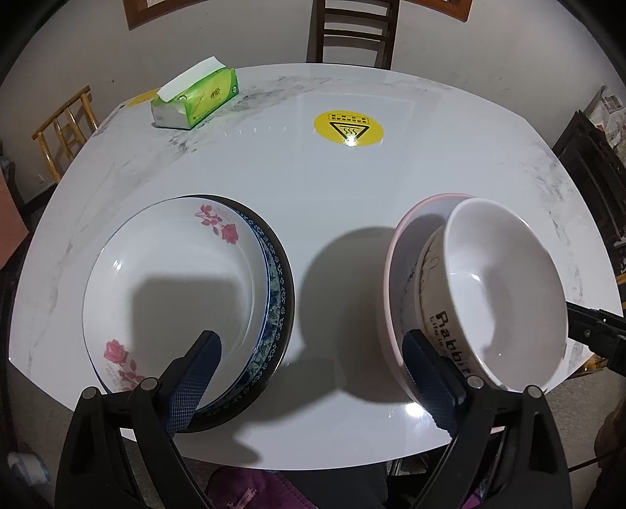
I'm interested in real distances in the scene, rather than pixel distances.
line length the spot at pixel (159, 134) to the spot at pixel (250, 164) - 0.21 m.
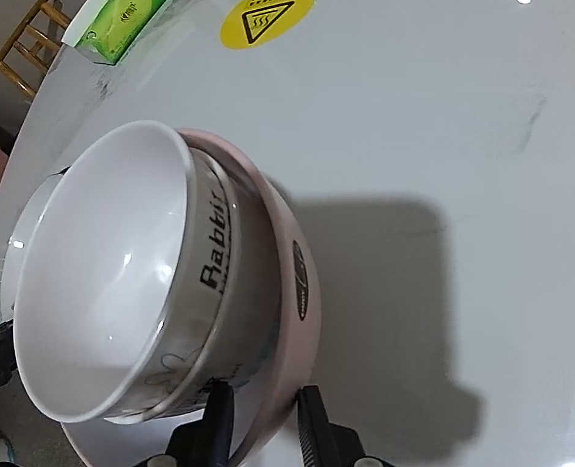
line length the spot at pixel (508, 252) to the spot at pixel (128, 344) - 0.18 m.
